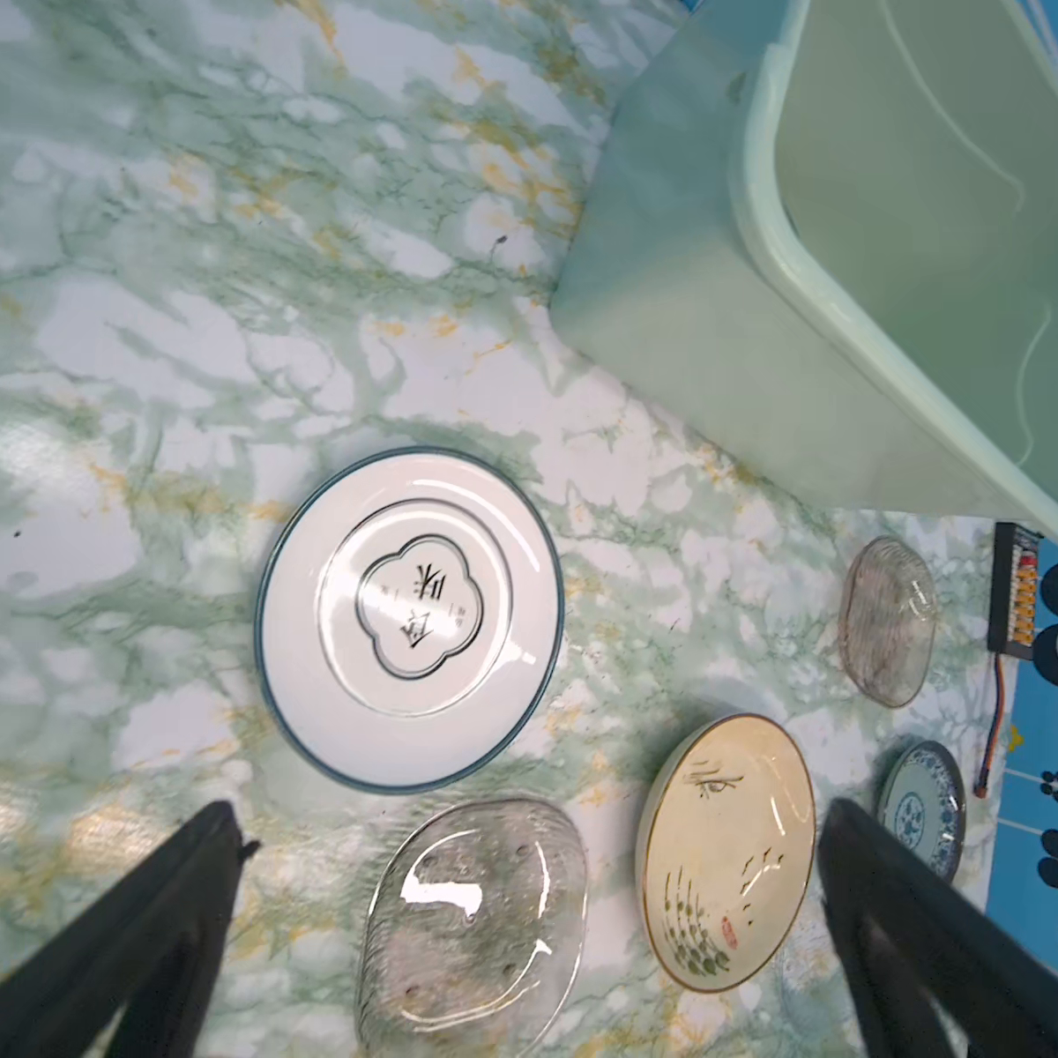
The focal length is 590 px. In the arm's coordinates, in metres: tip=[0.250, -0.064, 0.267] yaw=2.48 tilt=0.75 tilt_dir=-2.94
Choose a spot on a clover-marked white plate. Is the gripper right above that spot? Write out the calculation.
Clover-marked white plate: pixel (411, 585)
Going straight down, the gripper lands at: (271, 633)
Error right in the picture ~ 0.076 m
Error up in the picture ~ 0.020 m
Picture right, in the arm's axes = (cos(yaw), sin(yaw)) = (cos(2.48), sin(2.48)) = (-0.789, 0.614)
Picture up, in the arm's axes = (-sin(yaw), cos(yaw)) = (-0.614, -0.789)
Move = error right * picture right + error up * picture up = 0.076 * (-0.789, 0.614) + 0.020 * (-0.614, -0.789) = (-0.072, 0.031) m
New position = tip + move = (0.250, -0.064) + (-0.072, 0.031) = (0.178, -0.033) m
Distance to move = sqrt((-0.072)**2 + 0.031**2) = 0.078 m
Lined up (within 0.02 m)? 0.078 >= 0.02, so no
